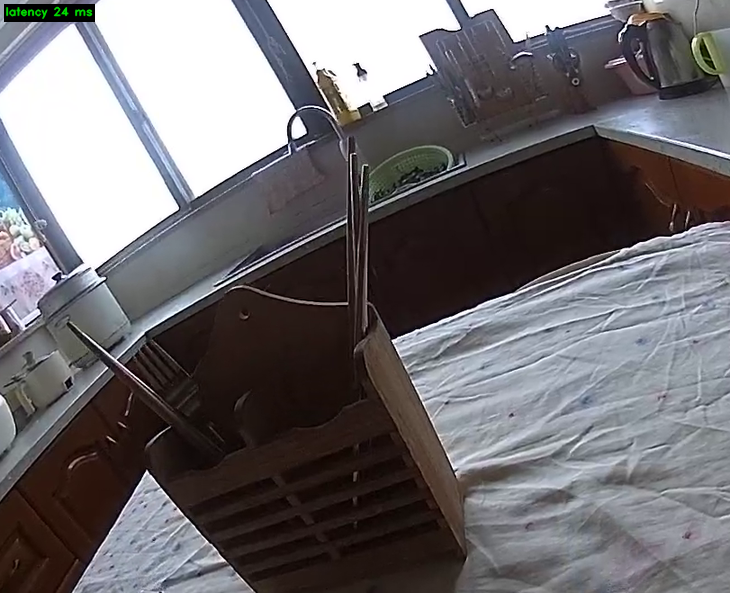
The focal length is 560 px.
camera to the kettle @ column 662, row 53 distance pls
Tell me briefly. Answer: Maybe 1210 millimeters.
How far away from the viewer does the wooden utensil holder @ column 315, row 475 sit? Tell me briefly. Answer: Maybe 279 millimeters.
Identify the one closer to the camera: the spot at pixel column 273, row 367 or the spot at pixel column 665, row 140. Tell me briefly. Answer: the spot at pixel column 273, row 367
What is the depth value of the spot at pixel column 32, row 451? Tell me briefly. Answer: It's 1085 millimeters away.
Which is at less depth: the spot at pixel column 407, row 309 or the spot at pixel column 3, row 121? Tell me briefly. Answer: I'd say the spot at pixel column 407, row 309.
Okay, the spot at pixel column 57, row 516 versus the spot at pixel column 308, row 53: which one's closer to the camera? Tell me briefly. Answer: The spot at pixel column 57, row 516 is closer to the camera.
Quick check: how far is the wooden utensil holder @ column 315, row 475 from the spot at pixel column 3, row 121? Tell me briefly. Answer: Close to 2817 millimeters.
